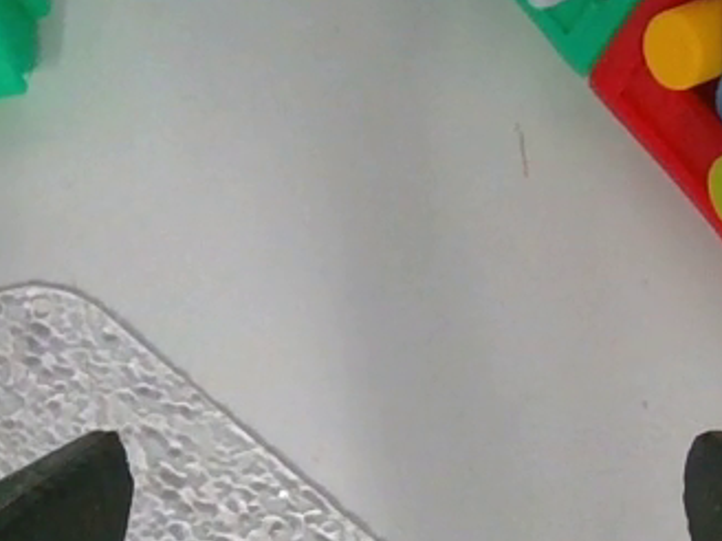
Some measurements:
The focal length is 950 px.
<question>Can you tell how far the green bin at (x=584, y=9) is from the camera? In cm, please.</question>
<answer>The camera is 37.0 cm from the green bin at (x=584, y=9).</answer>
<question>Now find how far the green bin at (x=584, y=9) is from the point at (x=469, y=108). In cm, please.</question>
<answer>6.8 cm or so.</answer>
<question>Find the distance between the point at (x=619, y=359) and the camera. In cm, please.</question>
<answer>Roughly 37.0 cm from the viewpoint.</answer>
<question>The point at (x=452, y=328) is how far from the camera? In cm, please.</question>
<answer>38.7 cm from the camera.</answer>
<question>I want to know how far the point at (x=181, y=458) is from the camera. In cm, please.</question>
<answer>It's roughly 39.2 cm from the lens.</answer>
